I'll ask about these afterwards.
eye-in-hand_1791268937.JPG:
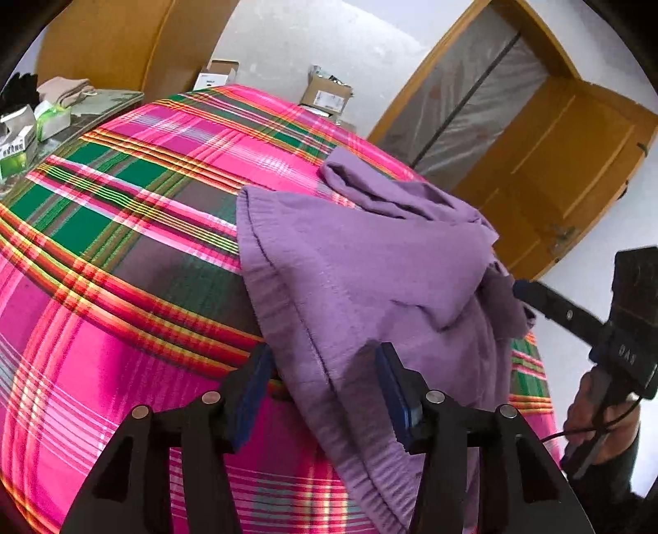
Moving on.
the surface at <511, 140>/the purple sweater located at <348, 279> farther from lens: surface at <511, 140>
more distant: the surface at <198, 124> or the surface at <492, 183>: surface at <492, 183>
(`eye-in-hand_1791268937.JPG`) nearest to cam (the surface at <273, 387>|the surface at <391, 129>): surface at <273, 387>
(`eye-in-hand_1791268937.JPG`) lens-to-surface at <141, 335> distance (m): 0.099
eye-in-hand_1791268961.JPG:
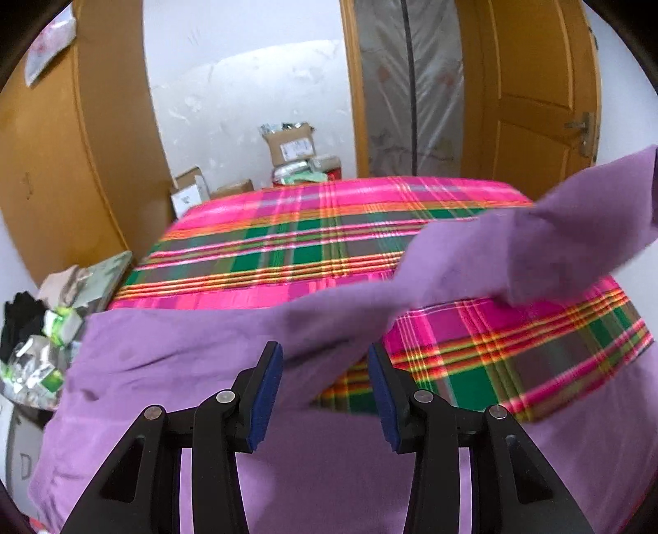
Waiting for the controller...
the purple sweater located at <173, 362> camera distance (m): 0.178
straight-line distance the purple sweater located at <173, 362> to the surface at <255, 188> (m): 1.159
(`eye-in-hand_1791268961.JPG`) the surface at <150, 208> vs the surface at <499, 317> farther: surface at <150, 208>
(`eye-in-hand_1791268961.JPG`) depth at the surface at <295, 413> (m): 0.150
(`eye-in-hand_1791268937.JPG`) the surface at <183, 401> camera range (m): 0.093
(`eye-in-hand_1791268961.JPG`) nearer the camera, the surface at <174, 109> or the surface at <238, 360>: surface at <238, 360>
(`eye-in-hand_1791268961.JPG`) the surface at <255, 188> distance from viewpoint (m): 1.175
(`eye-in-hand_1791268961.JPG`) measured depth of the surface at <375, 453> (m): 0.126
